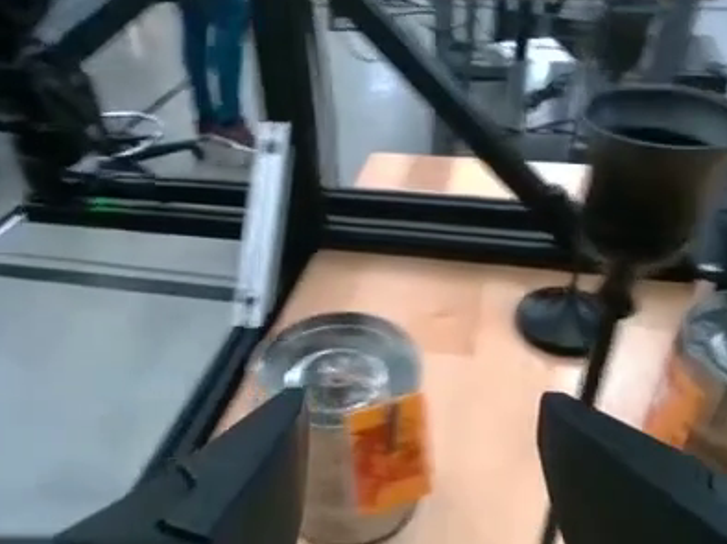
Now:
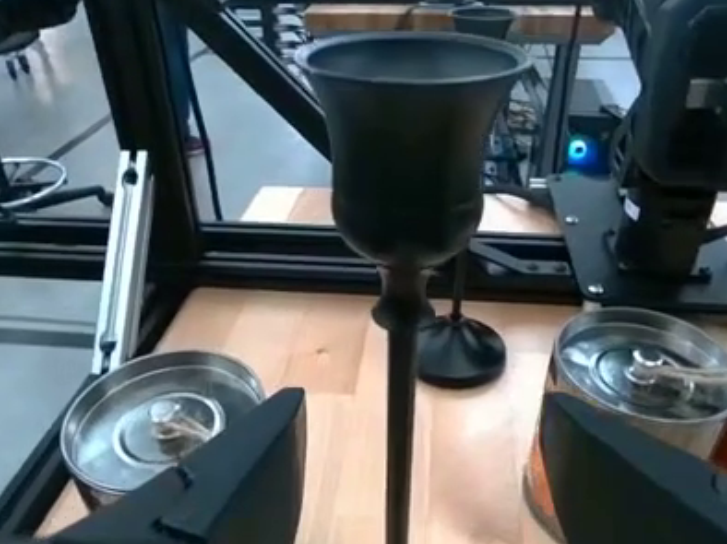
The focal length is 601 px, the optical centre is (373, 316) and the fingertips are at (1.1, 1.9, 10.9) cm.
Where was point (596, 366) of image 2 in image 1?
[720, 344]
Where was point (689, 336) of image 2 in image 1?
out of view
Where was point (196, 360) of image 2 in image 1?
[353, 320]
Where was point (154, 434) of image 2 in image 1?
[325, 382]
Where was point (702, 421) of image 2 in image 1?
out of view
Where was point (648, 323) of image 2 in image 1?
out of view
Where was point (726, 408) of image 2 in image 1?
out of view
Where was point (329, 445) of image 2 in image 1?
[453, 402]
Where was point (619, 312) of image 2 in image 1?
out of view
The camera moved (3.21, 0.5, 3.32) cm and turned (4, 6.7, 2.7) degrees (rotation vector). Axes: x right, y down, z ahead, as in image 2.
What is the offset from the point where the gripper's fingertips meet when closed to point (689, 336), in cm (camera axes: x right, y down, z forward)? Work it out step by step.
Same point in image 1: out of view, so can't triangulate
Estimated depth ≈ 25.6 cm
Right of the camera = (x − centre x) × depth ÷ focal length = (689 − 373) × 25.6 ÷ 601 = 13.5 cm
Down from the camera = (y − centre y) × depth ÷ focal length = (336 − 316) × 25.6 ÷ 601 = 0.9 cm
Offset = (right, down, depth) − fingertips = (13.5, 0.9, 25.6) − (1.1, 1.9, 10.9) = (12.4, -1.0, 14.7) cm
Between the fingers? no
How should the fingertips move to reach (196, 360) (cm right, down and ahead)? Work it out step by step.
Same point in image 1: (353, 320)
Lens distortion: small
Corrected for the turn = (353, 320) rotated by (-4, -6.7, -2.7) degrees = (283, 365)
Parallax in x = 283 − 196 = 87 px
Pixels from centre = 283 − 373 = -90 px
Depth = (focal length × move right − pixels from centre × move ahead) ÷ parallax = (601 × 3.21 − (-90) × 3.32) ÷ 87 = (1929.21 − (-298.8)) ÷ 87 = 2228.01 ÷ 87 = 25.6 cm
Right of the camera = (x − centre x) × depth ÷ focal length = (196 − 373) × 25.6 ÷ 601 = -7.5 cm
Down from the camera = (y − centre y) × depth ÷ focal length = (360 − 316) × 25.6 ÷ 601 = 1.9 cm
Offset = (right, down, depth) − fingertips = (-7.5, 1.9, 25.6) − (1.1, 1.9, 10.9) = (-8.6, 0.0, 14.7) cm
Between the fingers? no
